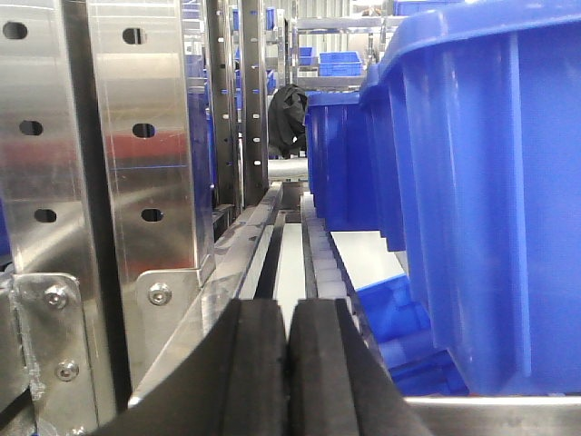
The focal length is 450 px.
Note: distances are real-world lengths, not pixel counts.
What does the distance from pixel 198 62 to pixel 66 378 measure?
0.678 ft

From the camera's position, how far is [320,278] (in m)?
0.285

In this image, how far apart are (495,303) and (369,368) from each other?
5.76 inches

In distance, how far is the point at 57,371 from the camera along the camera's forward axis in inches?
10.88

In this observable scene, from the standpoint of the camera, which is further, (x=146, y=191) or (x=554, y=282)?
(x=146, y=191)

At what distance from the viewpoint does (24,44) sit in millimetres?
231

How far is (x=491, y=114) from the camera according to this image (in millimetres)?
185

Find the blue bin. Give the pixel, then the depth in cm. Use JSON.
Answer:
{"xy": [489, 208], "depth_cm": 19.5}

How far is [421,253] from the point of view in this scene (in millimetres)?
240

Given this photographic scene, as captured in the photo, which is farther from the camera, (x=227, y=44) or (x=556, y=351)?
(x=227, y=44)

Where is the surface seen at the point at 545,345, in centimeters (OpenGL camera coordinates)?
(12.1, -6.6, -20.3)

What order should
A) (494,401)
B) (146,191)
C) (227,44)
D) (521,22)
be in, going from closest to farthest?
(521,22), (494,401), (146,191), (227,44)

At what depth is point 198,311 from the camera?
0.226 metres

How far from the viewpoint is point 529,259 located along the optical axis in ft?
0.643

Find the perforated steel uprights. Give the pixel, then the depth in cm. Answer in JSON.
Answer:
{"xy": [146, 136], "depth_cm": 24.6}

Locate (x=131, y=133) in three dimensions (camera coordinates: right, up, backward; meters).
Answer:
(-0.079, 0.036, -0.245)

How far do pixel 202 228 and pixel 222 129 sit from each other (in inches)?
22.63

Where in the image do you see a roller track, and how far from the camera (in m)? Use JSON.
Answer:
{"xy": [322, 245], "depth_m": 0.395}

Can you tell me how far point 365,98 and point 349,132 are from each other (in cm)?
12.6

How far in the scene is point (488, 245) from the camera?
7.81 inches
